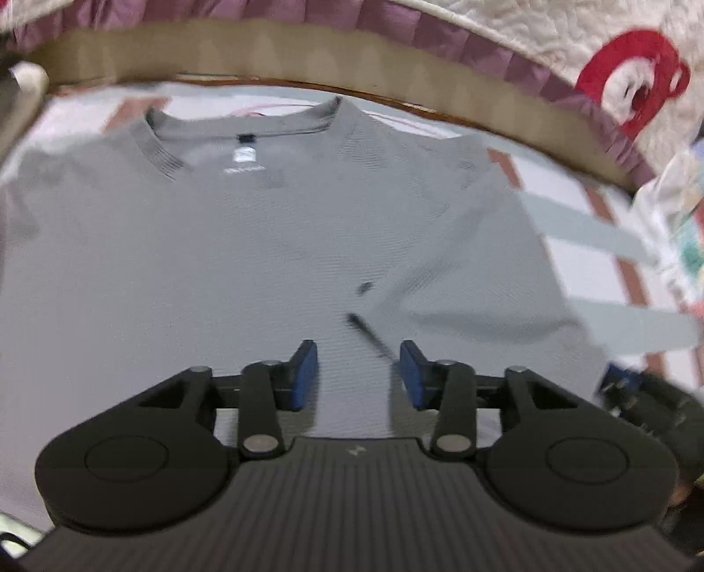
What's the distance from my viewpoint to point [568, 148] (meters)? Number only. 0.402
How far does the collar at [159, 146] lie from the point of view of this shot (meters)? Number only. 0.225
Point [170, 414] is it farther from camera than point [421, 294]? nope
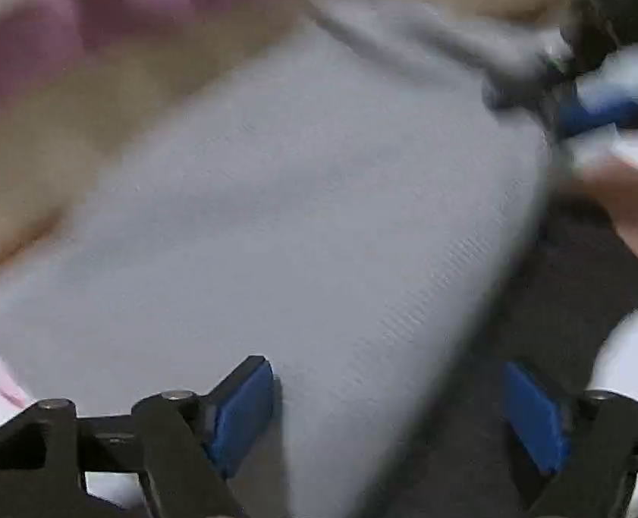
What's the distance from my viewpoint to point [35, 426] (meters)? Number only. 0.089
How far does point [199, 492] lie from the point of view of this shot (meters)? Number only. 0.073
Point [567, 487] is it farther from camera than point [98, 15]? nope
